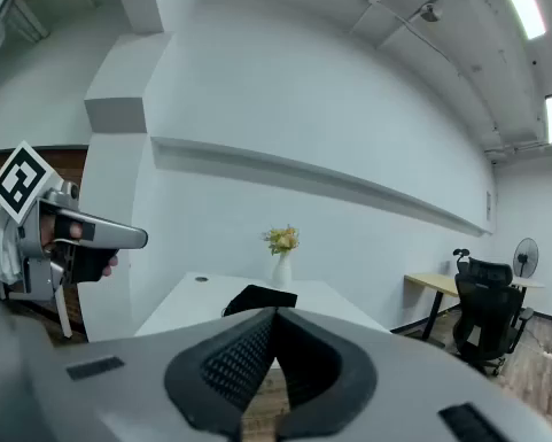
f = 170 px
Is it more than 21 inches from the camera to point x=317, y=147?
Yes.
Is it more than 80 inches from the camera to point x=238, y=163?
No.
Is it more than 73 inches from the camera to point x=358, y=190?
No.
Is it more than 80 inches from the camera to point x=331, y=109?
No.
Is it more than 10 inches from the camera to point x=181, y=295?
Yes.
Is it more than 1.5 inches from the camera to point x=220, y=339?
Yes.
